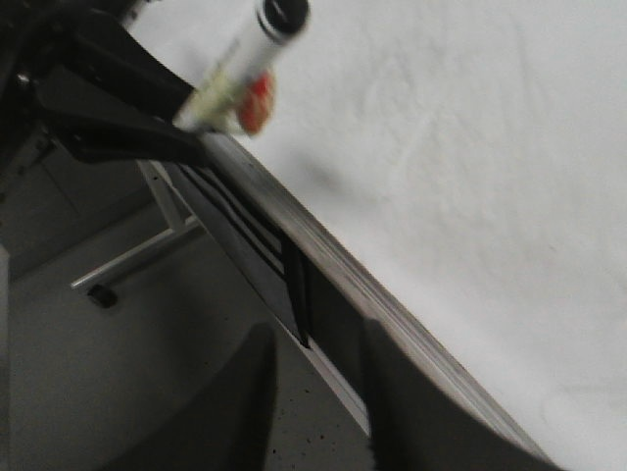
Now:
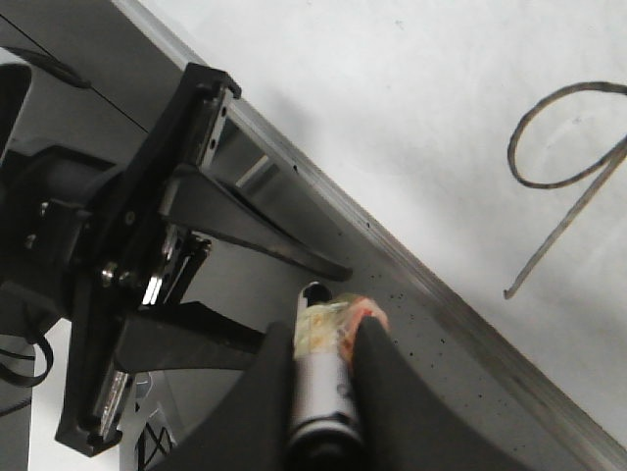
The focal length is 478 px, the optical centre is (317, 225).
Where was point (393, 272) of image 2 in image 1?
[265, 201]
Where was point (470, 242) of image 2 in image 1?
[328, 166]
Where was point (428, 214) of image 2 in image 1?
[301, 147]
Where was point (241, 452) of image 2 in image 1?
on the gripper
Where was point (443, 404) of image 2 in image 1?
on the gripper
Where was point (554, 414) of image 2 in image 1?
[368, 302]
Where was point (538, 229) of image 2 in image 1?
[374, 146]
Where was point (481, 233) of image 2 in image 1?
[336, 156]
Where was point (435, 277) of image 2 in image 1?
[297, 201]
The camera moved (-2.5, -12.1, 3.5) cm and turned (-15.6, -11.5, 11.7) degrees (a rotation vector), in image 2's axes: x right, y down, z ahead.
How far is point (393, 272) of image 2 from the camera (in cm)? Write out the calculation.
Match in image 1: (265, 201)
Lens distortion: small
With the camera's turn undone = (265, 201) rotated by (15.6, 11.5, -11.7) degrees = (343, 68)
Disparity in y = 68 - 272 = -204 px
Pixels from centre = 68 - 225 = -157 px
Depth = (focal length × move down - pixels from centre × move ahead) / disparity = (478 × (-12.1) - (-157) × 3.5) / (-204) = (-5783.8 - (-549.5)) / (-204) = -5234.3 / (-204) = 25.7 cm
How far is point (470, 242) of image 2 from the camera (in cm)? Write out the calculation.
Match in image 1: (328, 166)
Lens distortion: small
With the camera's turn undone = (328, 166) rotated by (15.6, 11.5, -11.7) degrees = (402, 11)
Disparity in y = 11 - 242 = -231 px
Pixels from centre = 11 - 225 = -214 px
Depth = (focal length × move down - pixels from centre × move ahead) / disparity = (478 × (-12.1) - (-214) × 3.5) / (-231) = (-5783.8 - (-749)) / (-231) = -5034.8 / (-231) = 21.8 cm
